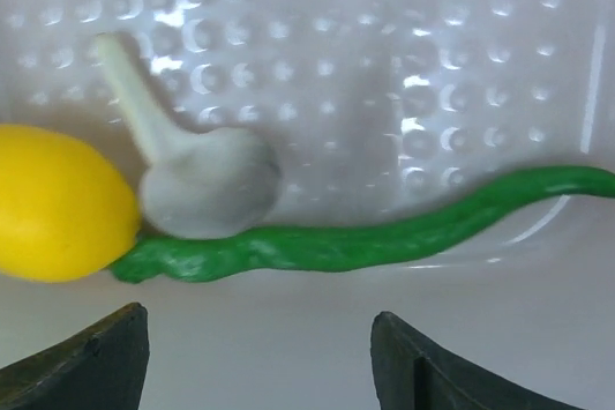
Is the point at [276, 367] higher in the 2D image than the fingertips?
No
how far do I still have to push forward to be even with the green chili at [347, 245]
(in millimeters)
66 millimeters
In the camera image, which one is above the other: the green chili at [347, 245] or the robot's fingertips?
The green chili at [347, 245]
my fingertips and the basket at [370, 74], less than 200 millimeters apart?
Yes
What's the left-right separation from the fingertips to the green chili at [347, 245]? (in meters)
0.037 meters right
